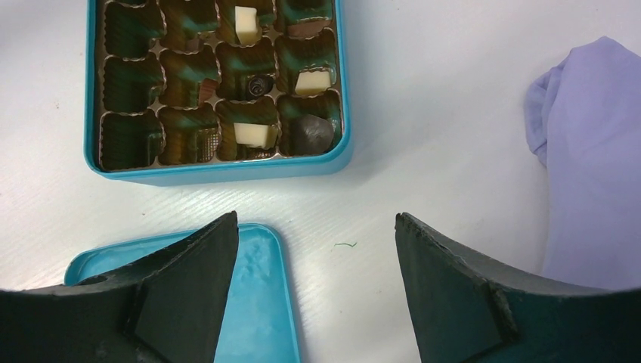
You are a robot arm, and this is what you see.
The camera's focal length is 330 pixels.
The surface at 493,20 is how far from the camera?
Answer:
25.2 cm.
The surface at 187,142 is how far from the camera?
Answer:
26.1 cm.
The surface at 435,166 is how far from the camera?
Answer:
24.7 cm.
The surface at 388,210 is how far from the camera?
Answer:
24.8 cm.
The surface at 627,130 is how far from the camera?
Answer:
16.0 cm.
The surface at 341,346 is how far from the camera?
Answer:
24.2 cm.
